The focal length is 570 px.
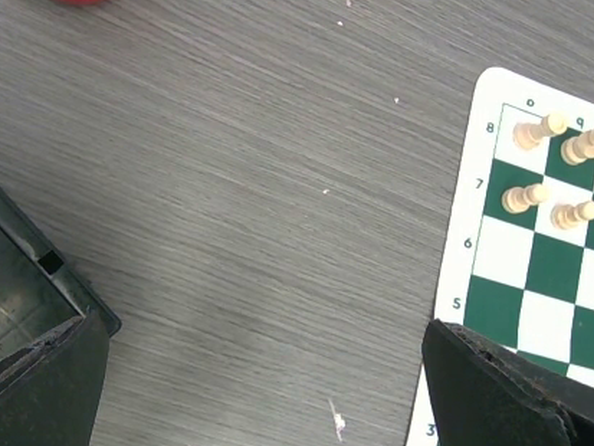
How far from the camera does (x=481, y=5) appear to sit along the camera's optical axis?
14.38 inches

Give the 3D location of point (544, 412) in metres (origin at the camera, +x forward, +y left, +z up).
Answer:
(0.086, -0.038, -0.029)

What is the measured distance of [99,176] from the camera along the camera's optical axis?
28.7 centimetres

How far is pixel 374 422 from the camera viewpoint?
0.989 feet

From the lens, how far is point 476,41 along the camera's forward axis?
14.17 inches

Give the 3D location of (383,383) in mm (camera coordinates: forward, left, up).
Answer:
(307, -47, -88)

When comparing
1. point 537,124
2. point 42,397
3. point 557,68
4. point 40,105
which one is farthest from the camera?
point 557,68

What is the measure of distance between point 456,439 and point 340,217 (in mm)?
200

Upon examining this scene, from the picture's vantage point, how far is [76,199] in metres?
0.28

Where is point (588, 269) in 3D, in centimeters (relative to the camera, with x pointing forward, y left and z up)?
(35.3, -18.1, -2.9)

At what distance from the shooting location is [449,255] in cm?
33.0

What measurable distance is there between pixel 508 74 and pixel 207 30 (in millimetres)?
187

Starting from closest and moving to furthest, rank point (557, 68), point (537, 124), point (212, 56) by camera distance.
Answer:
point (212, 56), point (537, 124), point (557, 68)

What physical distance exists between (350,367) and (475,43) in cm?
21.3

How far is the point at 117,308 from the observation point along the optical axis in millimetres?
278

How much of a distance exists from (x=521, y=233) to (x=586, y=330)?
0.236 feet

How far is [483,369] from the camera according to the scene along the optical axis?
4.29 inches

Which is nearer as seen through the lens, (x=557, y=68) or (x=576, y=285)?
(x=576, y=285)

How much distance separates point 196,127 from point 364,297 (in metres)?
0.13

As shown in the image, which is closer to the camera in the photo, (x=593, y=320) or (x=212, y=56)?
(x=212, y=56)

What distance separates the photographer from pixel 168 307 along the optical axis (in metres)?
0.28

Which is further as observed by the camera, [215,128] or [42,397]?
[215,128]

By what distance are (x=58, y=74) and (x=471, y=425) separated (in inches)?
10.41
